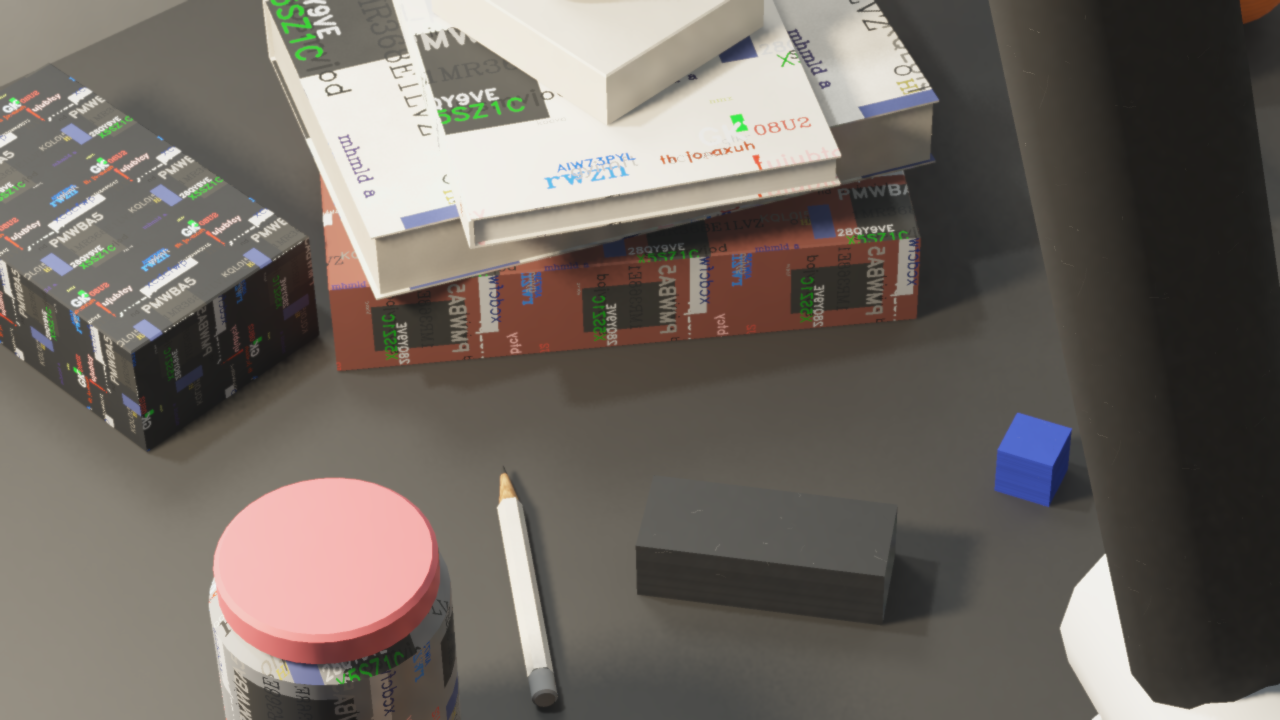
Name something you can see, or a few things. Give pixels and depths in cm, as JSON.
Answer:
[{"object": "block", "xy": [1032, 459], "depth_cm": 139.3}, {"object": "jar", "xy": [334, 608], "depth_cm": 119.8}]

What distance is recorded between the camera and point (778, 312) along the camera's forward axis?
4.839ft

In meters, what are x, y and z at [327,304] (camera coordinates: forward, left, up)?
(1.500, 0.134, 0.024)

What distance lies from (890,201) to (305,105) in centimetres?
25.3

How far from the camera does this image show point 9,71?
176.9 cm

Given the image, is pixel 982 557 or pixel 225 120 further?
pixel 225 120

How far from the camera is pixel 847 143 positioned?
4.808ft

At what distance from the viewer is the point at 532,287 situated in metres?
1.449

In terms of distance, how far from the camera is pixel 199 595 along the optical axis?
1.379 m

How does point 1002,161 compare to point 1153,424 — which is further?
point 1002,161

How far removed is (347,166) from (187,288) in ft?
0.272

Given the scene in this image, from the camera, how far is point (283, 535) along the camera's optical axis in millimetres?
1224

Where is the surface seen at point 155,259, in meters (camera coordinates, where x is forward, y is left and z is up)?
(1.437, 0.199, 0.041)

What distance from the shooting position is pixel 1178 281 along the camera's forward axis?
1009mm

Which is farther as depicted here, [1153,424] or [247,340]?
[247,340]

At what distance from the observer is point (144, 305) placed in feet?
4.650

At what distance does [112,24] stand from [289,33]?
31.6 centimetres
